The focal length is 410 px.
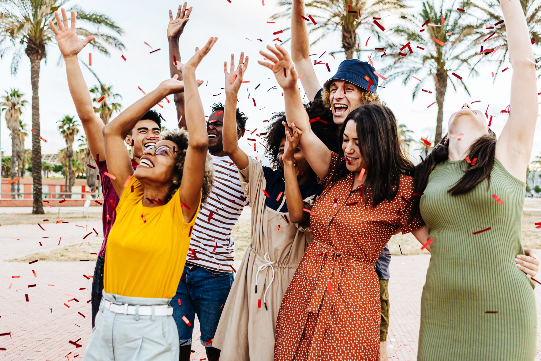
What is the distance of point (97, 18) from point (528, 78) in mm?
17446

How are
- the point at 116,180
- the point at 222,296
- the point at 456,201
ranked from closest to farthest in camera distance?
the point at 456,201 < the point at 116,180 < the point at 222,296

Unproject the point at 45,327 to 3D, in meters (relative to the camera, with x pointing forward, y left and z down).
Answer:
(5.94, 3.27, 2.14)

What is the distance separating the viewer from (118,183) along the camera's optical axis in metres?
2.69

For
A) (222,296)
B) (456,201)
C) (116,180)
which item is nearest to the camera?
(456,201)

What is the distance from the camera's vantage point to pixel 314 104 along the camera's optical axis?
3.45 m

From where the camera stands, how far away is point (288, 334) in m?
2.49

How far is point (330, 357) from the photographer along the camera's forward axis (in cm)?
233

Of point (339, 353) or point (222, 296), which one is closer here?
point (339, 353)

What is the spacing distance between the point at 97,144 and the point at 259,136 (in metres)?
1.38

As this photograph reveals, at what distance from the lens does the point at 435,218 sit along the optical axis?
2.34 meters

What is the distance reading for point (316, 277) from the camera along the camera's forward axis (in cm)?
247

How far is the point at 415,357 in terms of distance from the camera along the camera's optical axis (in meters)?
5.07

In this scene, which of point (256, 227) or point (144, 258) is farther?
point (256, 227)

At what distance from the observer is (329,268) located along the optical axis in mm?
2469

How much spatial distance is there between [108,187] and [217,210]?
89cm

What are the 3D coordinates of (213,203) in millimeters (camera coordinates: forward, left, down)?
(3516, 489, 198)

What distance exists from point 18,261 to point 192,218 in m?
10.2

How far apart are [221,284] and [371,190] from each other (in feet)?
5.03

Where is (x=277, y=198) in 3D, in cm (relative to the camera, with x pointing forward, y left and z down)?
(291, -5, 13)

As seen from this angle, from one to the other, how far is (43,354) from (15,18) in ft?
57.5

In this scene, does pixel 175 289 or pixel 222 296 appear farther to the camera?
pixel 222 296

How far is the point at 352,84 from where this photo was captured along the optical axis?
323 cm
